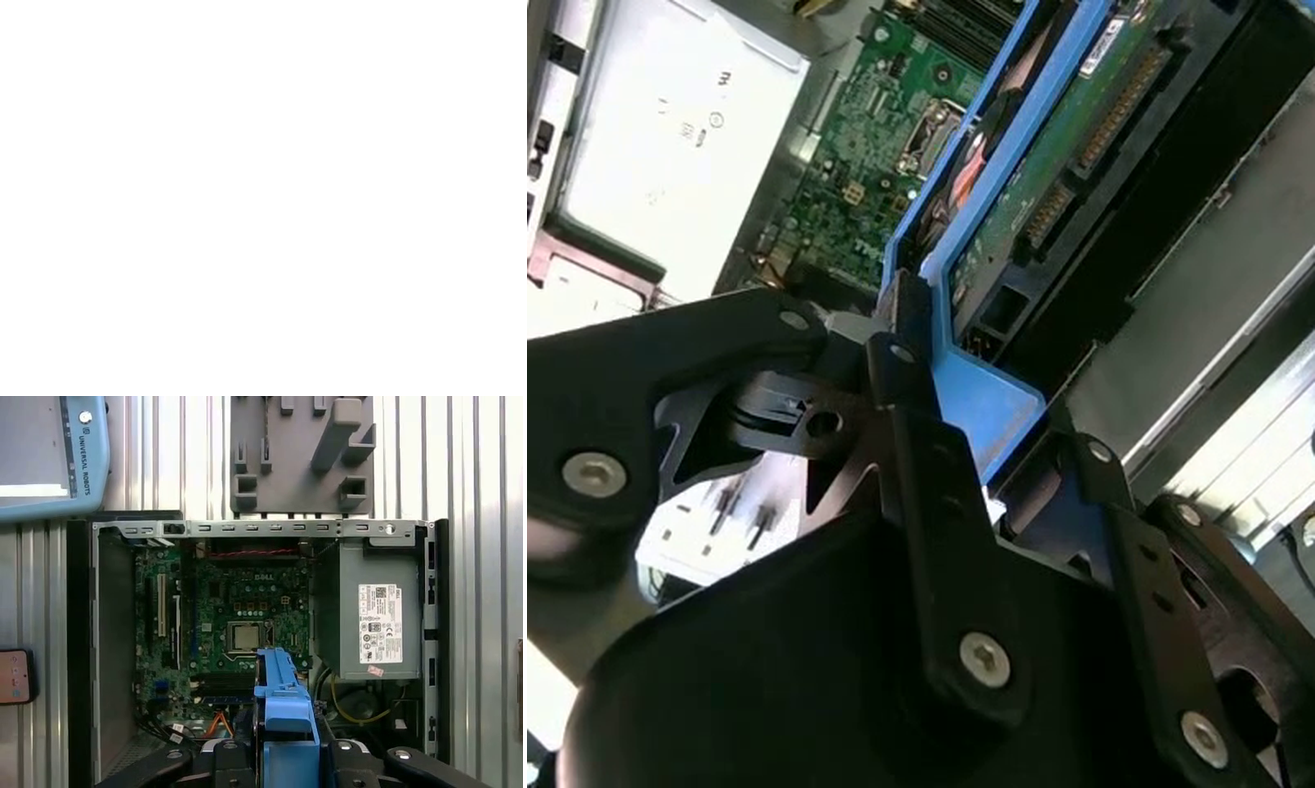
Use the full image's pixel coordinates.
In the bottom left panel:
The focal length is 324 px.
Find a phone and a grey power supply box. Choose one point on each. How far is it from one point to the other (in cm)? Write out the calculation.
Phone: at (12, 675), depth ≈ 45.4 cm
Grey power supply box: at (372, 608), depth ≈ 31.8 cm
Offset across the image ≈ 47.3 cm
Depth offset = 45.4 - 31.8 = 13.6 cm
Total distance = sqrt(offset across the image^2 + depth offset^2) = sqrt(47.3^2 + 13.6^2) = 49.2 cm
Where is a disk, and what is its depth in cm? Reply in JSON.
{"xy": [282, 699], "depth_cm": 13.6}
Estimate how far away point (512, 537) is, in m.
0.478
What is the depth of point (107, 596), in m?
0.336
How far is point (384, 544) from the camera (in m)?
0.306
